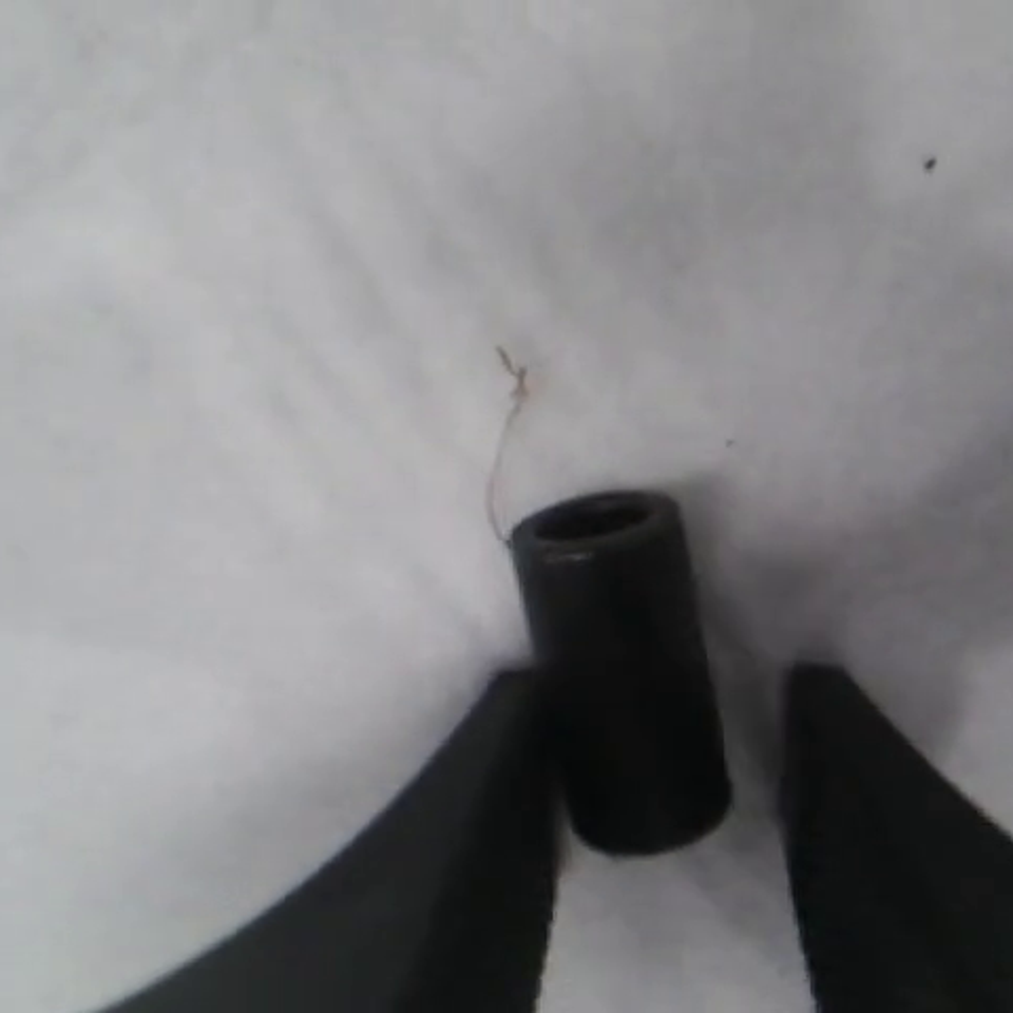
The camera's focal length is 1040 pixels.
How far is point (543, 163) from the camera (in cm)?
10.1
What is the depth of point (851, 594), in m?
0.12
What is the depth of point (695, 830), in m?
0.10
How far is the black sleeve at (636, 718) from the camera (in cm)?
10.6
